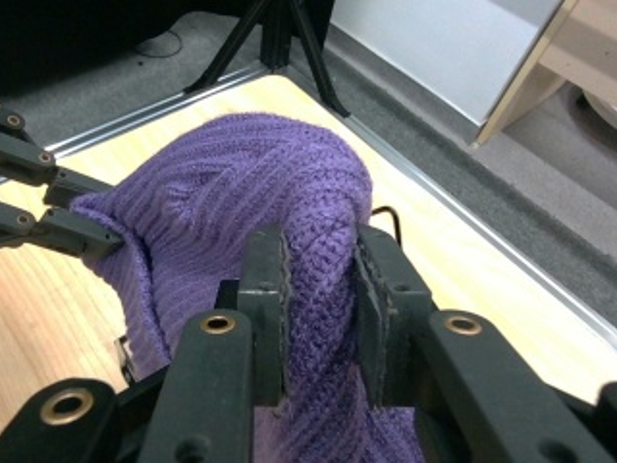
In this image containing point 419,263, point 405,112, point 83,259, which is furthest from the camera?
point 405,112

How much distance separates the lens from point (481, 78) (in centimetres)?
133.3

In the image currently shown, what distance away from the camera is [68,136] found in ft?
4.124

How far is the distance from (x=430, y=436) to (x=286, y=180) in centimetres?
7.9

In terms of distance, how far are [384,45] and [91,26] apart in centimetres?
100.0

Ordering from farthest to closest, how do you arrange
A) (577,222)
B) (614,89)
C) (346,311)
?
(577,222) > (614,89) > (346,311)

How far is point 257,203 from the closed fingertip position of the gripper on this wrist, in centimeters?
3.0

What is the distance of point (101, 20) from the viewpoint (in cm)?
131.3

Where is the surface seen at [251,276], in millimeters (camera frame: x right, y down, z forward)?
(-11, 9, 80)

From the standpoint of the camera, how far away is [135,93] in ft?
4.634

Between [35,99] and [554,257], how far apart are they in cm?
168.6

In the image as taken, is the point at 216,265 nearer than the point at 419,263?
Yes

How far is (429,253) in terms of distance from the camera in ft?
1.441

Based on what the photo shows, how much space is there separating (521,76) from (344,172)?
4.423 feet

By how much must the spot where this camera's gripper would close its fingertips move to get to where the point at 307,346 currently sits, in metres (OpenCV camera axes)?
(-0.002, 0.018, -0.023)

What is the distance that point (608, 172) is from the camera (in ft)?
4.831

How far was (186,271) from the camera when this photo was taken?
6.60 inches

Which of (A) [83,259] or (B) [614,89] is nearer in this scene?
(A) [83,259]

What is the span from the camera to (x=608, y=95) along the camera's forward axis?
1.139 meters

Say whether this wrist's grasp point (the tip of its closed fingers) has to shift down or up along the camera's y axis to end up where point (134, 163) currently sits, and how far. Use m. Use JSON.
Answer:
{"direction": "up", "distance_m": 0.082}

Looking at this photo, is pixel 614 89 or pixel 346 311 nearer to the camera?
pixel 346 311

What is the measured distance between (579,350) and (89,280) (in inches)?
17.87

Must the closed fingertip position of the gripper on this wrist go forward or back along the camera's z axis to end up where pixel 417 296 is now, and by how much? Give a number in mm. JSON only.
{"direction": "back", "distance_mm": 36}

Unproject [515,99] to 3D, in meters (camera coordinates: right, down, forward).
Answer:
(0.646, -0.414, 1.351)

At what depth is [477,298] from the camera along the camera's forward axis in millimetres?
418

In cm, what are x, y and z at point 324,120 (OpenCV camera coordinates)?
(2.0, -14.0, 53.3)

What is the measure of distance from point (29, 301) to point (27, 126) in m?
1.178
